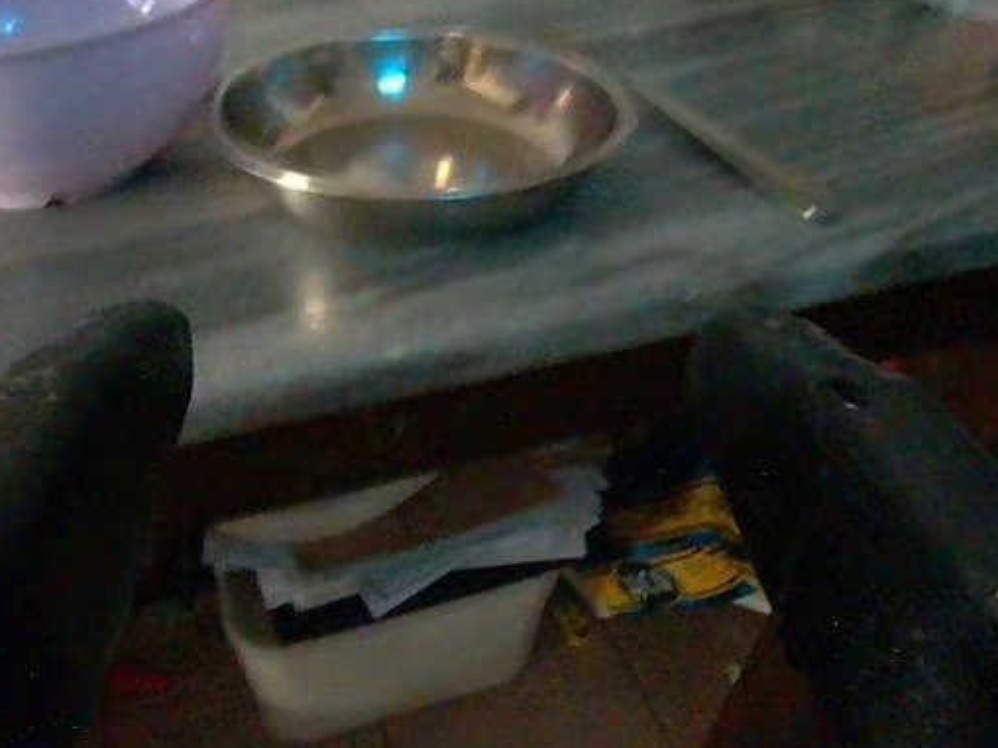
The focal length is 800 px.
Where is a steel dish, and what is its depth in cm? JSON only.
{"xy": [423, 126], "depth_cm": 30.9}
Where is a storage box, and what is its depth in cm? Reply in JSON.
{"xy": [388, 627], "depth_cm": 71.7}
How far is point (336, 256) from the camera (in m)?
0.25
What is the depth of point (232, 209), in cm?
27.1
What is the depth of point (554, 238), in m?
0.26
